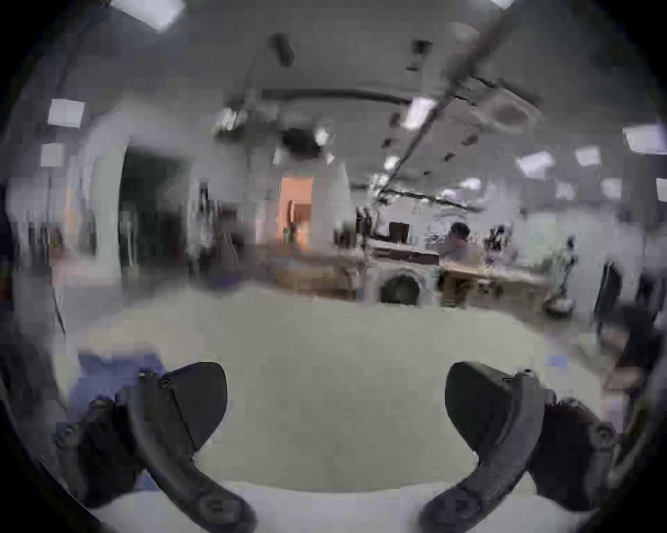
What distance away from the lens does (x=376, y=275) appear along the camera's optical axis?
1.502m

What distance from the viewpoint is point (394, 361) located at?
573 millimetres

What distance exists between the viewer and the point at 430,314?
3.129 ft

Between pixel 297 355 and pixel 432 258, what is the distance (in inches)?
50.29

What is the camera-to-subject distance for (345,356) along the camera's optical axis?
61.0cm

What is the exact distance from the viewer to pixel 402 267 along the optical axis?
57.69 inches

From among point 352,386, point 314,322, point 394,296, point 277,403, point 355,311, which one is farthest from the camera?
point 394,296

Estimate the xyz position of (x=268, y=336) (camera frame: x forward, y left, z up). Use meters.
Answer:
(0.703, 0.251, -0.266)

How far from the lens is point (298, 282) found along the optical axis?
2.060 meters

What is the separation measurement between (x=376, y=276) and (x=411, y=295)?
34.7cm

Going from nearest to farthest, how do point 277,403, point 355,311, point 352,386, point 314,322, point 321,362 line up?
1. point 277,403
2. point 352,386
3. point 321,362
4. point 314,322
5. point 355,311

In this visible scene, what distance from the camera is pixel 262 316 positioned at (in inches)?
34.25

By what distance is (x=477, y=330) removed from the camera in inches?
28.79

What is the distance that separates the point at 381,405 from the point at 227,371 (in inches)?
16.89

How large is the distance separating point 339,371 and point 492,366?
518 millimetres

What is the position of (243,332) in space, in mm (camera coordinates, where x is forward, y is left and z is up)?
(697, 354, -258)

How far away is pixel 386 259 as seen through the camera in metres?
1.485

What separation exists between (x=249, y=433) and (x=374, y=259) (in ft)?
4.498

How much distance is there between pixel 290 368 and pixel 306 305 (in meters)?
0.544

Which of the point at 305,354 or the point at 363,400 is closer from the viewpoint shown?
the point at 363,400

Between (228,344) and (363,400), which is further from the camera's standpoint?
(228,344)

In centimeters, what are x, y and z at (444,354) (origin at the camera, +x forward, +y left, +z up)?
(58.9, -39.0, -30.9)
